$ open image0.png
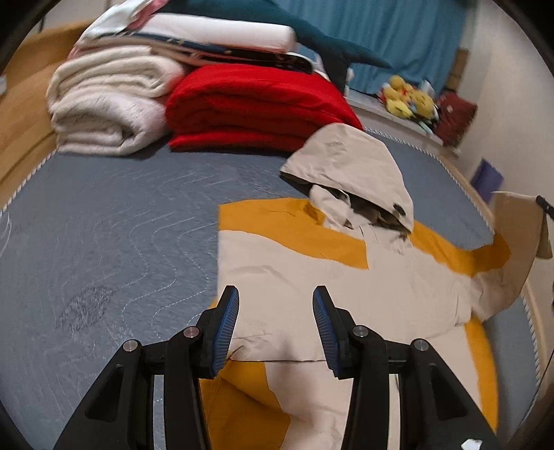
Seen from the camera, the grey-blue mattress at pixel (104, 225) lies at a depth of thirty-three centimetres.
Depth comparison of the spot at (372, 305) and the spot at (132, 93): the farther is the spot at (132, 93).
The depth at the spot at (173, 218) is thirty-eight centimetres.
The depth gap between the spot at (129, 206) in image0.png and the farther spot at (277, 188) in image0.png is twelve centimetres.
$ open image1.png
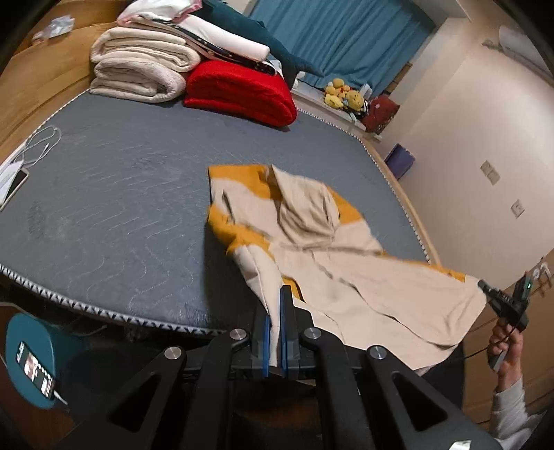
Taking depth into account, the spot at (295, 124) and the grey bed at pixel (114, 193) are one hundred seven centimetres apart.
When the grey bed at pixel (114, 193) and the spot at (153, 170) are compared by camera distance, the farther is the spot at (153, 170).
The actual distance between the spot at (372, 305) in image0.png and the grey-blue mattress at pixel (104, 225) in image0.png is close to fifty-two centimetres.
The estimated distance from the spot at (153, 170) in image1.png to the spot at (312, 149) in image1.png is eighty centimetres.
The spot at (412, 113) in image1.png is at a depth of one hundred thirty-five centimetres.
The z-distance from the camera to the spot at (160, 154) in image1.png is fifty-eight centimetres.
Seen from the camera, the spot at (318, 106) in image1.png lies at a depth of one hundred thirty-eight centimetres.
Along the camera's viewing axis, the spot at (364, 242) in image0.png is thirty-seven centimetres out.
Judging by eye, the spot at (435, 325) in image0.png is twenty-eight centimetres from the camera.
